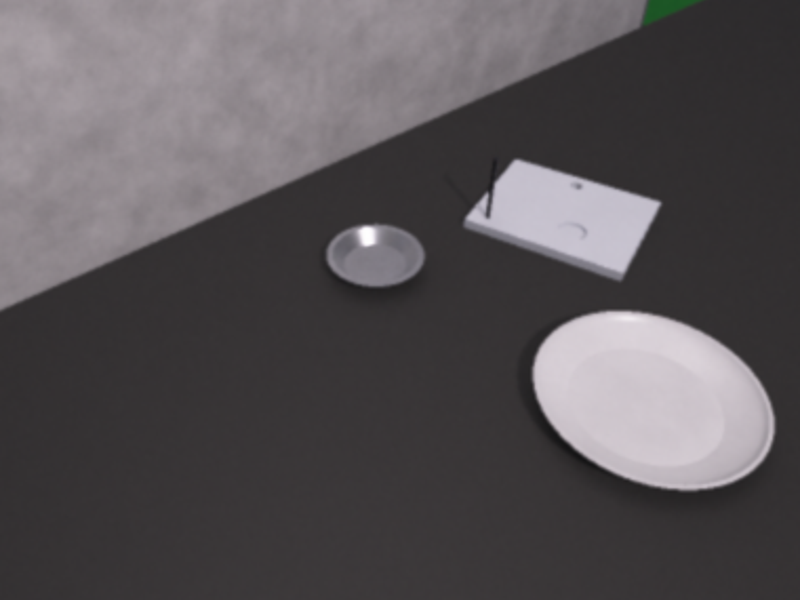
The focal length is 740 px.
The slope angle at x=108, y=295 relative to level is 0°.
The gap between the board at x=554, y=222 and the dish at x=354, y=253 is 5.6 centimetres.
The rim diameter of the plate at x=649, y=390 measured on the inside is 14.5 centimetres.
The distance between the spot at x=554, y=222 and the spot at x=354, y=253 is 17.6 centimetres.
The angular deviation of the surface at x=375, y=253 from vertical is 88°.
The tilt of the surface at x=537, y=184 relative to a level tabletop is 0°.
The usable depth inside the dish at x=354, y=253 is 1.0 centimetres.
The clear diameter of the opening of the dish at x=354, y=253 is 7.0 centimetres.
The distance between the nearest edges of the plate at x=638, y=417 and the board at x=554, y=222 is 5.4 centimetres.
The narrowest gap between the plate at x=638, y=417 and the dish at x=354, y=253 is 11.5 centimetres.
